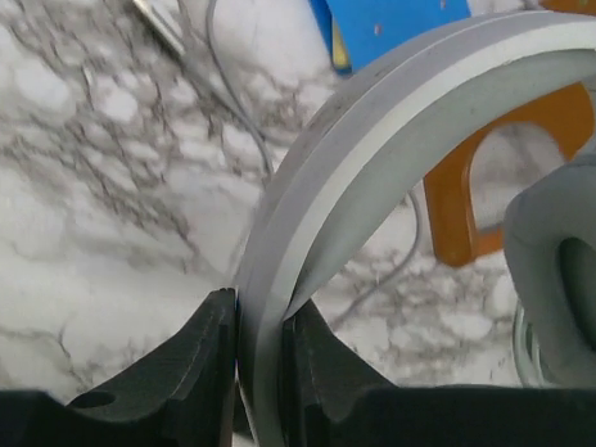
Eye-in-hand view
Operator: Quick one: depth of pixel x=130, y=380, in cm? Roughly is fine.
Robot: Around 8 centimeters.
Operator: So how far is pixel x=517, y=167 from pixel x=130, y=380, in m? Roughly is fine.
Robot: Estimated: 0.54 meters.
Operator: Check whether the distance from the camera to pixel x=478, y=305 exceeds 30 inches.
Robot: No
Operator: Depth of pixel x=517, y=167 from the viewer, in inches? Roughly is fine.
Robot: That's 21 inches.
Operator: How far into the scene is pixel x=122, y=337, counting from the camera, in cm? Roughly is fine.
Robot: That's 31 centimeters.
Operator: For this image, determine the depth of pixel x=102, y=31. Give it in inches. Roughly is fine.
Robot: 12 inches.
